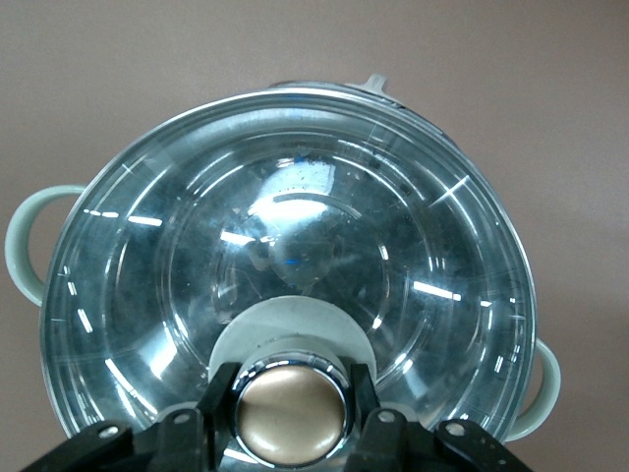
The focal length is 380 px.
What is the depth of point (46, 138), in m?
0.299
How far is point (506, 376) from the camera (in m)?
0.188
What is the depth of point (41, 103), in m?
0.294
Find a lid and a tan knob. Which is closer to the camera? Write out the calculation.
Lid: pixel (317, 191), depth ≈ 18.8 cm
Tan knob: pixel (291, 407), depth ≈ 12.9 cm
Compare the depths: 12.9 < 18.8
Closer: tan knob
